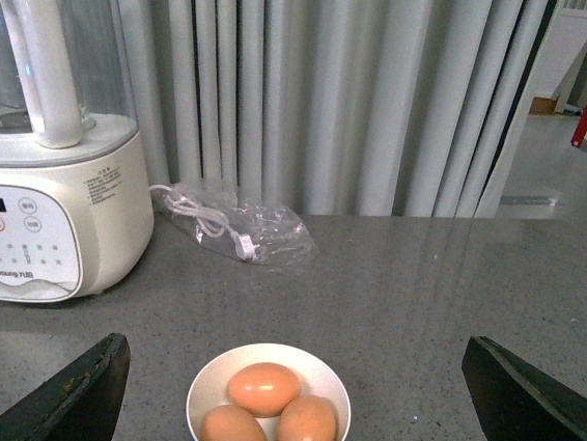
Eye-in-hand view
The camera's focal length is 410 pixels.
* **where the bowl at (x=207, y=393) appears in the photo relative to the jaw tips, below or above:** Below.
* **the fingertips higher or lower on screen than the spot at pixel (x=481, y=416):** Higher.
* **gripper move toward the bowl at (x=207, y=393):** 0.05 m to the left, 0.18 m down and 0.14 m forward.
